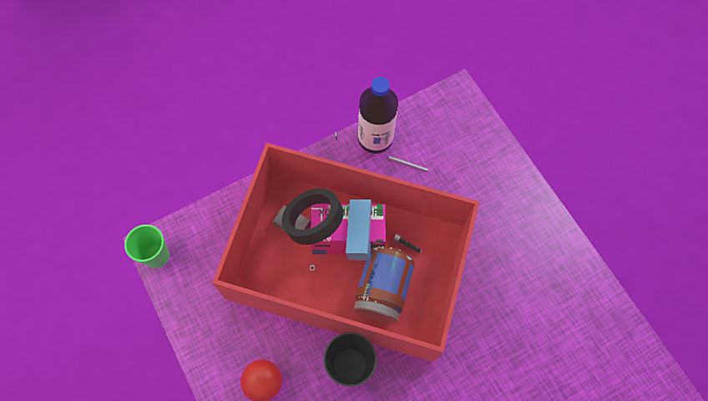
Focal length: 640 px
the bottle at (377, 116)/point (201, 121) closer to camera: bottle at (377, 116)
depth of the cup at (350, 359) (meters): 1.098
estimated depth of point (356, 383) (meters): 1.010
measured depth of point (497, 322) (meters): 1.128
the bottle at (377, 116) → the jar at (384, 285) length (meters): 0.289
farther from camera (point (313, 297) vs point (491, 58)): point (491, 58)
distance between point (275, 152) and the cup at (350, 359) (meters): 0.381
the jar at (384, 285) distance from lens (meters): 1.062
